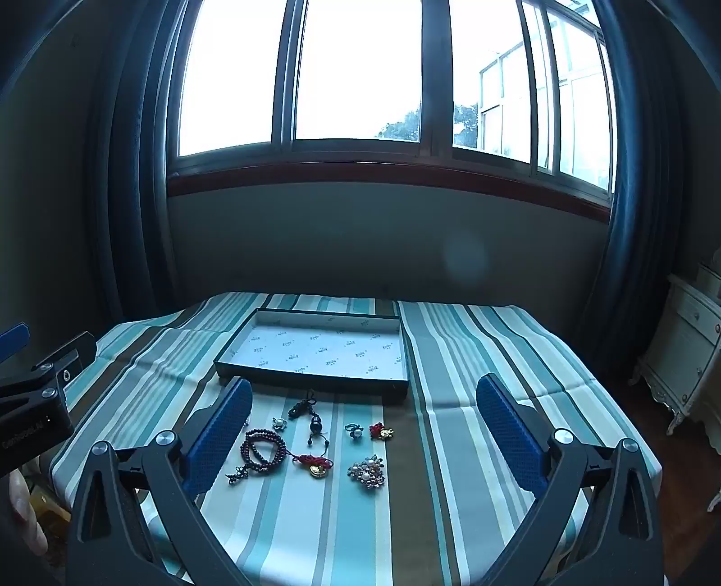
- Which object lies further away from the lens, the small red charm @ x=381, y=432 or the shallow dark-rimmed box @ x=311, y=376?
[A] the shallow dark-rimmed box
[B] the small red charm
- A
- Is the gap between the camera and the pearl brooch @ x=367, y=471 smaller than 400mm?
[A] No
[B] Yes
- B
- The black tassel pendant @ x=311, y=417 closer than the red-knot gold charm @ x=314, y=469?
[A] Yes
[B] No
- B
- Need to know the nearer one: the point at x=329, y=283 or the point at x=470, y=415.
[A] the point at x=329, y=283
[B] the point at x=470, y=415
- B
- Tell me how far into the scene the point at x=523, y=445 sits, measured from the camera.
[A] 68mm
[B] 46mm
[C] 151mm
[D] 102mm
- A
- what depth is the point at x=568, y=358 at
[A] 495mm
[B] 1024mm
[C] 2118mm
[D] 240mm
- A
